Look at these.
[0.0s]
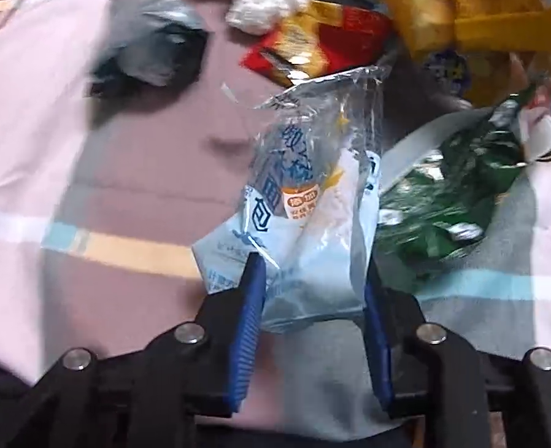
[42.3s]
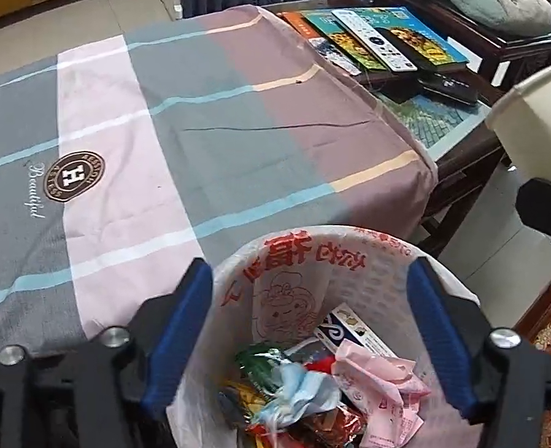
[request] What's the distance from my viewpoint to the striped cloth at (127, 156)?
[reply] Approx. 42.6 cm
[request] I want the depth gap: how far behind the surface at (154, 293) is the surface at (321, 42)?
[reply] Approx. 25.1 cm
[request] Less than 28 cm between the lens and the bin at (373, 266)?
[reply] No
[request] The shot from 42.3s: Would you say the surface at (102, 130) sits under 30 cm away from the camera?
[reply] No
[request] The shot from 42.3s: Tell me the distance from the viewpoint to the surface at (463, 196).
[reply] Approx. 73.2 cm
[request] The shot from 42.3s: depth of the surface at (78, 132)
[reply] Approx. 44.8 cm
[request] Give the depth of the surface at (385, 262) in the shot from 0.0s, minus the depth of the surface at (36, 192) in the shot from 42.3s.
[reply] -22.5 cm
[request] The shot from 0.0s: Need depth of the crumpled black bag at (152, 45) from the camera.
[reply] Approx. 17.8 cm
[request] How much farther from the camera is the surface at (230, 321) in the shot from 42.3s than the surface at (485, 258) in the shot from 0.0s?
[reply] 17.0 cm
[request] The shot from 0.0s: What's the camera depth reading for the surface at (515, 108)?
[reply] Approx. 13.5 cm
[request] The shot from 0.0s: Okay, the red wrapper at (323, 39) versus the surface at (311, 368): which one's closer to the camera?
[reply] The surface at (311, 368)
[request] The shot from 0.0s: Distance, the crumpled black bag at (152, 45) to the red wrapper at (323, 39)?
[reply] Approx. 9.9 cm
